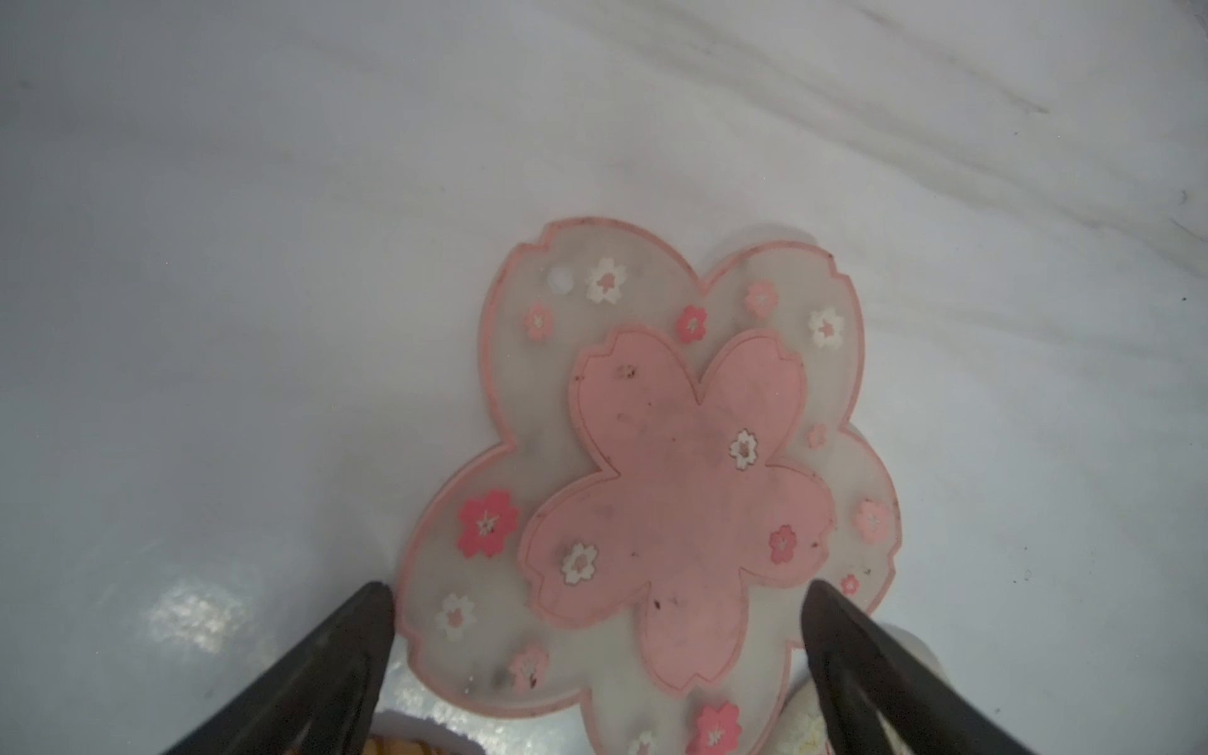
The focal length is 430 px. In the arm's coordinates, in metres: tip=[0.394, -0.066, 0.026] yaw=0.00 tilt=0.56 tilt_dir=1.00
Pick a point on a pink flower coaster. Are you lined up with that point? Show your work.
Pink flower coaster: at (614, 559)
Spot straight below the gripper: (571, 574)
Error right in the picture ≈ 0.012 m
Error up in the picture ≈ 0.002 m
Picture right, in the arm's axes = (cos(yaw), sin(yaw)) = (cos(0.00), sin(0.00)) = (1.000, 0.000)
Picture up, in the arm's axes = (-sin(yaw), cos(yaw)) = (0.000, 1.000)
Move = error right × picture right + error up × picture up = 0.012 × (1.000, 0.000) + 0.002 × (0.000, 1.000) = (0.012, 0.002) m
Target = tip + move = (0.394, -0.066) + (0.012, 0.002) = (0.406, -0.064) m
Distance to move = √(0.012² + 0.002²) = 0.012 m
Lined up (within 0.02 m)? 0.012 < 0.02, so yes
